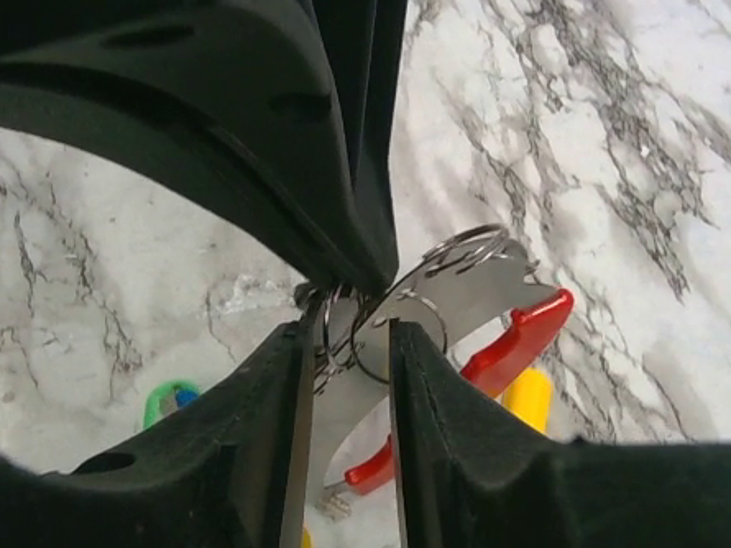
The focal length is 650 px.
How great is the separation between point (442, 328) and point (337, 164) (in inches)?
2.84

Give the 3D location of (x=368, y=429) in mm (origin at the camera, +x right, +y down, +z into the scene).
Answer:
(1, 63, 264)

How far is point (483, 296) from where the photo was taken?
160 mm

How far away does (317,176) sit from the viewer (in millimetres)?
105

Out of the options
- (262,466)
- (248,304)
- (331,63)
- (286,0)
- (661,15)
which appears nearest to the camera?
(286,0)

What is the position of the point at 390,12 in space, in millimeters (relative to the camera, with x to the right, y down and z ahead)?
(5, -54, 131)

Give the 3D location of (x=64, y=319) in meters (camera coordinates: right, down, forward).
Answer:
(-0.120, 0.018, 0.258)

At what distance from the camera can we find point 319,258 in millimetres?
135

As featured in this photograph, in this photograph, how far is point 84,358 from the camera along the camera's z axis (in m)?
0.25

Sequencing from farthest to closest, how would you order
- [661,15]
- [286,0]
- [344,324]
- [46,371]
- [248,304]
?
[661,15]
[248,304]
[46,371]
[344,324]
[286,0]

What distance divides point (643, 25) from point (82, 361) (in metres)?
0.39

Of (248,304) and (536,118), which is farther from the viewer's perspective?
(536,118)

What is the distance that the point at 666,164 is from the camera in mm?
362

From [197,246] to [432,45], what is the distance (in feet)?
0.60

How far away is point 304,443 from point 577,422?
0.18 metres

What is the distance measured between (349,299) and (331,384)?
2.6cm

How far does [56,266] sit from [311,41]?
0.23m

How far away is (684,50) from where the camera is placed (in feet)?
1.34

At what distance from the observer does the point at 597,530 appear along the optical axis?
0.03 m

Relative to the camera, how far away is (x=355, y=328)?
157 millimetres

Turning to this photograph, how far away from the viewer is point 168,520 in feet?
0.18

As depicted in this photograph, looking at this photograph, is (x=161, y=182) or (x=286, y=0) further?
(x=161, y=182)
